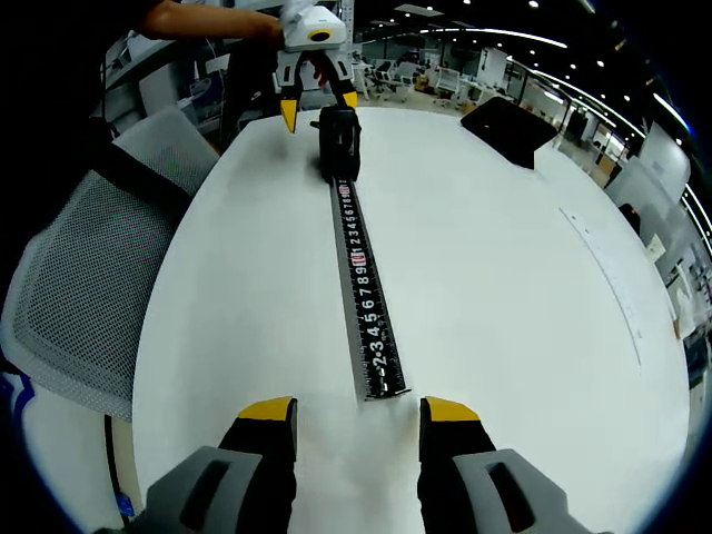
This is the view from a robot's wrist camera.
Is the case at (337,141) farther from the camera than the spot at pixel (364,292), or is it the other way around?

The case at (337,141)

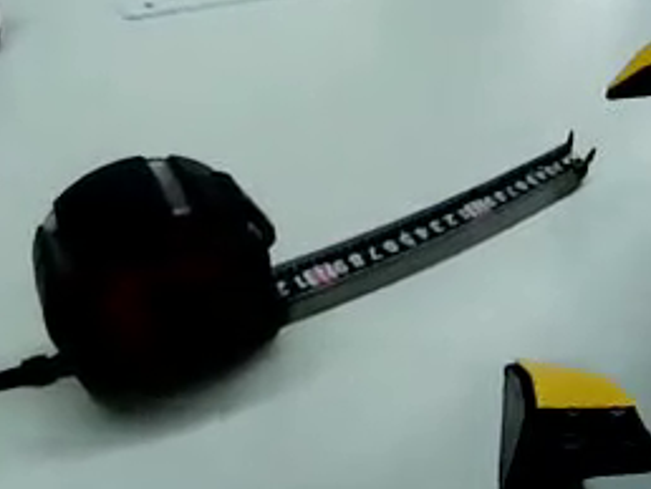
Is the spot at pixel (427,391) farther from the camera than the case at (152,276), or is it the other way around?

The spot at pixel (427,391)

